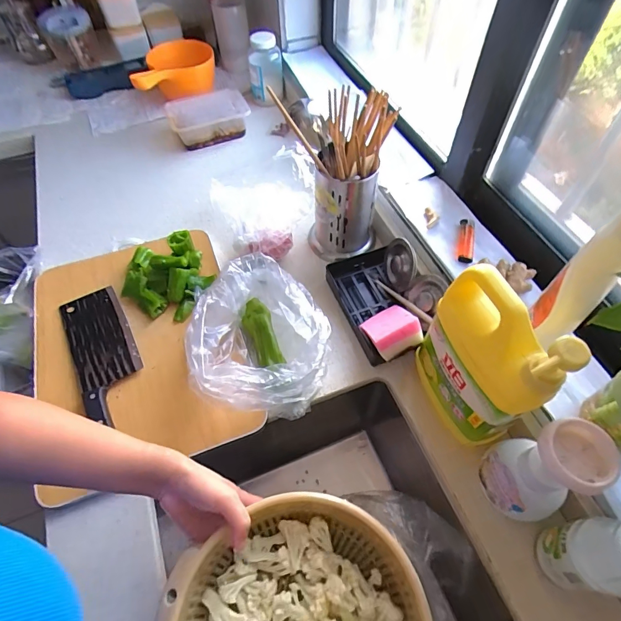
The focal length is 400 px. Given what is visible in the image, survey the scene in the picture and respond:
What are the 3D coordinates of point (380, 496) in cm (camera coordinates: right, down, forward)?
(9.8, 26.1, 55.7)

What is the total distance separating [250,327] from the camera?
0.59m

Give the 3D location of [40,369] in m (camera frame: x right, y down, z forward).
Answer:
(-0.411, 0.091, 0.604)

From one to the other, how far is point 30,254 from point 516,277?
798mm

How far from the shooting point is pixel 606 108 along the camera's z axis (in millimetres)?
552

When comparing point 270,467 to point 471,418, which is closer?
point 471,418

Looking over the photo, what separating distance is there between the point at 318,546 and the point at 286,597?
5.7 centimetres

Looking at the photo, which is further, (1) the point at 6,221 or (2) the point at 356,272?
(1) the point at 6,221

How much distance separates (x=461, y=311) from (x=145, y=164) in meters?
0.83

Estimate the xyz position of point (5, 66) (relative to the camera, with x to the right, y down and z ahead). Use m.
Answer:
(-0.831, -0.664, 1.078)

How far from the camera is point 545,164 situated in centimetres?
62.2

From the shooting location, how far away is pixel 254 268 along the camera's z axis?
57.9 cm

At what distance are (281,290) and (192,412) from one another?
0.21 meters

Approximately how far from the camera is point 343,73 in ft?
3.24

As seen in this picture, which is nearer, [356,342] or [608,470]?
[608,470]

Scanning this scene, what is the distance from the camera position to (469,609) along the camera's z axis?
25.77 inches

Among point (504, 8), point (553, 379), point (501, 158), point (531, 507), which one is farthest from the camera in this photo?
point (501, 158)

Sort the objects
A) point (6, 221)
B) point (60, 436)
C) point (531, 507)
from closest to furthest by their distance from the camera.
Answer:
point (60, 436) < point (531, 507) < point (6, 221)

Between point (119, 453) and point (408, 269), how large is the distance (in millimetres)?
467

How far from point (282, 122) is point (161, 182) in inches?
12.69

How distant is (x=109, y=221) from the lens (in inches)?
37.13

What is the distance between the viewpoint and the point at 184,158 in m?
0.88

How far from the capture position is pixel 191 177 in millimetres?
849
